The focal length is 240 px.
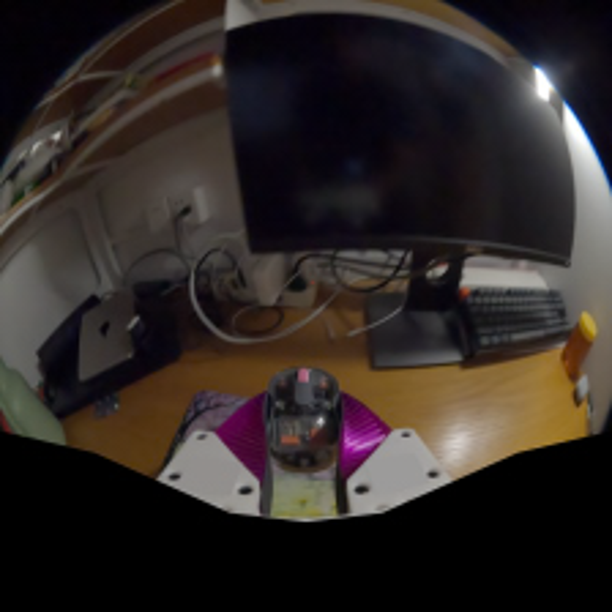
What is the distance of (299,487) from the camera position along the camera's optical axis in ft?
0.692

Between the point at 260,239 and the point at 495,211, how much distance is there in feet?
0.976

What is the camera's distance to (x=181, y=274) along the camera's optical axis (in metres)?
0.614

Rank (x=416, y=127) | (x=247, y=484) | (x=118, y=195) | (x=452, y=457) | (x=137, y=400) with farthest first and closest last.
1. (x=118, y=195)
2. (x=137, y=400)
3. (x=452, y=457)
4. (x=416, y=127)
5. (x=247, y=484)

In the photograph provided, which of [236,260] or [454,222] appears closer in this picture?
[454,222]

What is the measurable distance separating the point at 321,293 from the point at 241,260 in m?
0.180

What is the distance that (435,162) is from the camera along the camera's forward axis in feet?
0.639

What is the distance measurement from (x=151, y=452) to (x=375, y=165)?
18.38 inches

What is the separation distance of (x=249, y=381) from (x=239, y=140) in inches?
12.91

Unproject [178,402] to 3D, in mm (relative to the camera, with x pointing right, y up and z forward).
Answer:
(-201, -154, 315)

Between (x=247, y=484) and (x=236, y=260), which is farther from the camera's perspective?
(x=236, y=260)

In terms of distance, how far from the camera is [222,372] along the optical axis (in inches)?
14.36

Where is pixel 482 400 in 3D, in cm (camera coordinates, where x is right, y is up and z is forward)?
(26.1, -14.1, 25.9)

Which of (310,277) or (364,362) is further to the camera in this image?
(310,277)

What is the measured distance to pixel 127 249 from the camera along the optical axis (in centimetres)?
58.5

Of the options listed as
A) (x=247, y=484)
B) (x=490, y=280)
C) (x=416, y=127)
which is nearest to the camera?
(x=247, y=484)

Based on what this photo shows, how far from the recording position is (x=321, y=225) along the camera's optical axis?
25.2 cm

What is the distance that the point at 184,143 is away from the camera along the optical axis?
0.406m

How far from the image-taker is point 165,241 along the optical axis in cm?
56.2

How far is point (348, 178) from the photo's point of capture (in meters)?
0.221

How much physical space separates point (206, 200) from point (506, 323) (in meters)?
0.670

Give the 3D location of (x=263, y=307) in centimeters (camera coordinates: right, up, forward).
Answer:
(-9.0, -0.5, 49.8)

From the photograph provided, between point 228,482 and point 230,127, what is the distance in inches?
11.60
